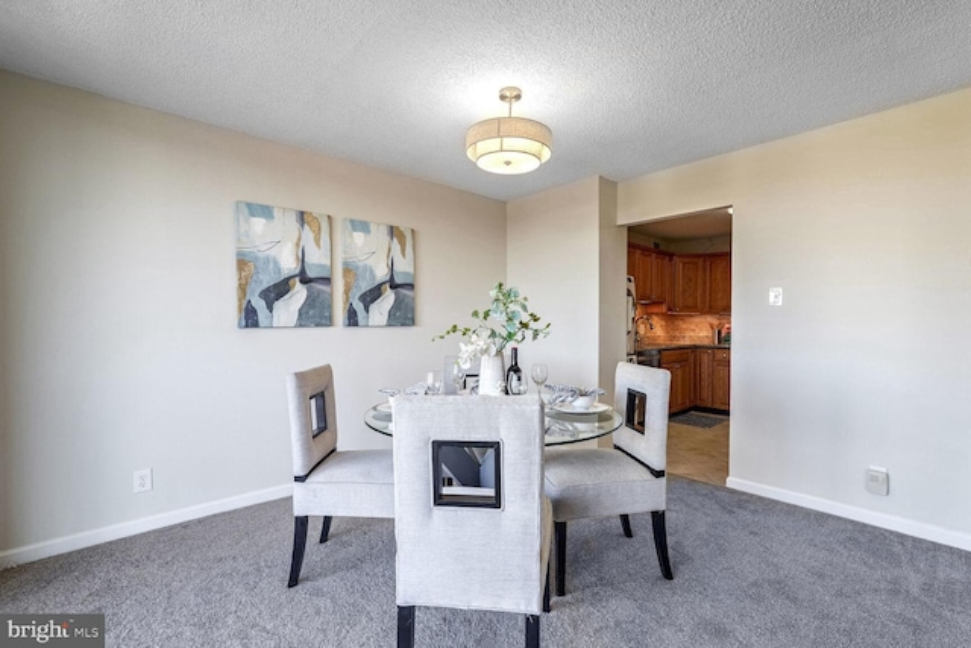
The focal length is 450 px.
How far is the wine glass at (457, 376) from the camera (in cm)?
252.4
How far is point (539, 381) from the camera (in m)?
2.333
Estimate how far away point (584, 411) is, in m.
2.207
